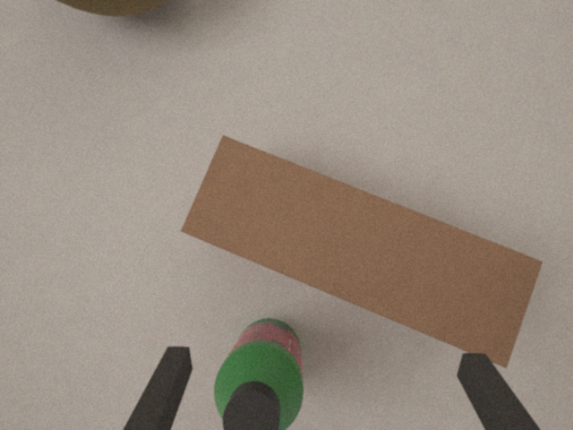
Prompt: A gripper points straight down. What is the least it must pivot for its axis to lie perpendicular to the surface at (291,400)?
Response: 56 degrees

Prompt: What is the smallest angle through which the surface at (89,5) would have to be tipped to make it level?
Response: 74 degrees

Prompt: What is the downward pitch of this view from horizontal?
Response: 84 degrees

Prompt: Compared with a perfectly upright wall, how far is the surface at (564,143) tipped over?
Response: 90 degrees

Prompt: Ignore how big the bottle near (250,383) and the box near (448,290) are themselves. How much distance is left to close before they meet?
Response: 0.044 m

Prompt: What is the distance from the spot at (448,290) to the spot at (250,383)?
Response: 0.140 m

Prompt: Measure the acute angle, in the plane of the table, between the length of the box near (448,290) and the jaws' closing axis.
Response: 22 degrees

